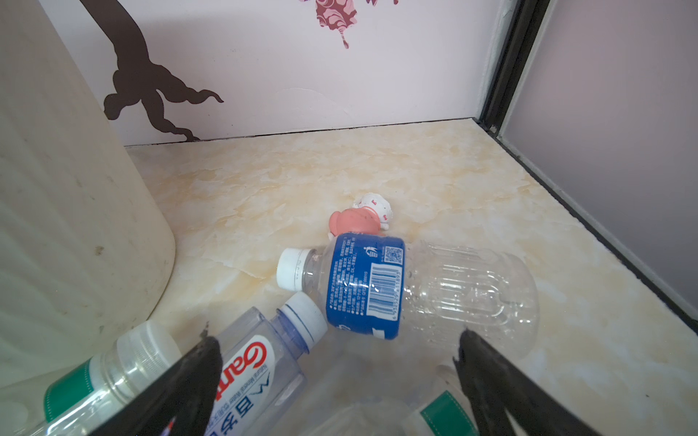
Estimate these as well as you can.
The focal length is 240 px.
Relative to where the hand is now, is the small pink toy at <358, 218> left or right?
=> right
Determine the axial distance between the fingertips and the small pink toy at <358, 218>. Report lengths in millimeters.
=> ~139 mm
